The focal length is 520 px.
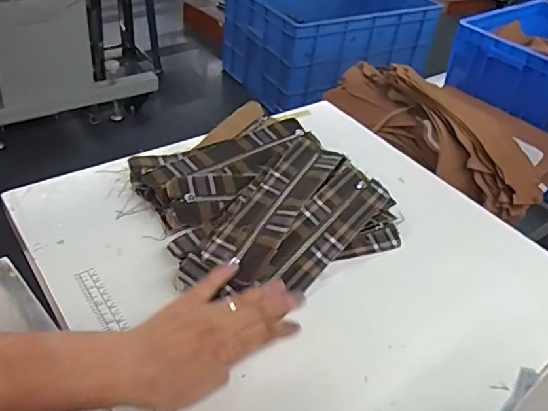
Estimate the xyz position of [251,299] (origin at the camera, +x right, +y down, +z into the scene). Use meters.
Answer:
(-0.020, 0.083, 0.463)

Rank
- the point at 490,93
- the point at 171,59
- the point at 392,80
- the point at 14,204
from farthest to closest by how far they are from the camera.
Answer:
the point at 171,59 → the point at 490,93 → the point at 392,80 → the point at 14,204

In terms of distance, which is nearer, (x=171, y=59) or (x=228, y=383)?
(x=228, y=383)

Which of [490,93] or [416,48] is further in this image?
[416,48]

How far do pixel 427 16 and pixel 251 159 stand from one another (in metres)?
1.890

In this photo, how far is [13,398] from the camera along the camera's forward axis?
36.3 cm

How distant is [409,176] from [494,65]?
0.873 m

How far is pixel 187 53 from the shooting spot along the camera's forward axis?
2650 mm

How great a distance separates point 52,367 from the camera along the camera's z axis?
369 millimetres

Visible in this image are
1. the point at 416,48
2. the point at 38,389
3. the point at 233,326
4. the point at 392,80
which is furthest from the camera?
the point at 416,48

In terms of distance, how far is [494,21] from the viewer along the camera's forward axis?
5.307ft

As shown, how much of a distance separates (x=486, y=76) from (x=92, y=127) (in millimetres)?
1477

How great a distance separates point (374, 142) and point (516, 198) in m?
0.414

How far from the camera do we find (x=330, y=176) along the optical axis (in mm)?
659

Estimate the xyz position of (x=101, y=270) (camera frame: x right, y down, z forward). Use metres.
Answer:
(-0.185, 0.070, 0.557)

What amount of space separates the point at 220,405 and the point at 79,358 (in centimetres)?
13.4

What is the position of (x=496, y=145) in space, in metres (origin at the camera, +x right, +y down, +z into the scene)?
(0.440, -0.119, 1.043)

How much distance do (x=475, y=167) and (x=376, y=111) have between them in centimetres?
27.6

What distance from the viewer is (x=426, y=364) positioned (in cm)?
51.6

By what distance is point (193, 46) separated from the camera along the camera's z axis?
8.654 ft

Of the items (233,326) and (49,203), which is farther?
(49,203)

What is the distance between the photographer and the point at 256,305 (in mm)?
459

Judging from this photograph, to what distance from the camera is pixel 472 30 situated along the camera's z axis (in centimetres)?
143.7
